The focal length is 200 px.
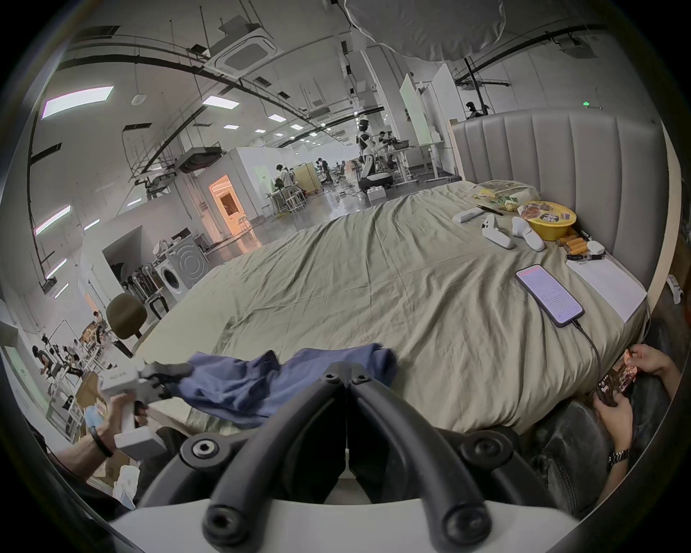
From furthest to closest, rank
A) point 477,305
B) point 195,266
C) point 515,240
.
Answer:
point 195,266
point 515,240
point 477,305

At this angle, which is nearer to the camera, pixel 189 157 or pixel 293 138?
pixel 189 157

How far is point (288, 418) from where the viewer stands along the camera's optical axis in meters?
0.060

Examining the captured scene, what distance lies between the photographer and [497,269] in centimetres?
36.7

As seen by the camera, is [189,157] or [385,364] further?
[189,157]

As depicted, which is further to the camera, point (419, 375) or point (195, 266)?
point (195, 266)

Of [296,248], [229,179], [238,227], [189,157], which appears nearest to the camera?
[296,248]

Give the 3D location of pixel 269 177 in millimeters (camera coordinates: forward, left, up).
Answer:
(6920, 2942, 3805)

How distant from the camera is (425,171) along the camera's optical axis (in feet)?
13.684

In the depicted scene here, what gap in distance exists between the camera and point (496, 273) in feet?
1.189

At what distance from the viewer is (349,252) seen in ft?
2.284

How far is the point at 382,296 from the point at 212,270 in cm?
141.4

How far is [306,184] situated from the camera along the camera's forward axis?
6827 millimetres

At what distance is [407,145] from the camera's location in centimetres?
350.6

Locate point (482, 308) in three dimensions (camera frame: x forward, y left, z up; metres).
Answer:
(0.311, -0.246, -0.057)

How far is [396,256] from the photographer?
562 millimetres

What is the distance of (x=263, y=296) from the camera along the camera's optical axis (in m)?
0.641

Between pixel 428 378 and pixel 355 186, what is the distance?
5.718 m

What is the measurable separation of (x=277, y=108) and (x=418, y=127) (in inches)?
212.75

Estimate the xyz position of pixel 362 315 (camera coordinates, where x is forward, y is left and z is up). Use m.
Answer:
(0.418, -0.036, -0.080)

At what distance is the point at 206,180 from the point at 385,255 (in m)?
8.507

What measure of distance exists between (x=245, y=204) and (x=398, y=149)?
5578mm

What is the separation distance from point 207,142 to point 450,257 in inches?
335.70
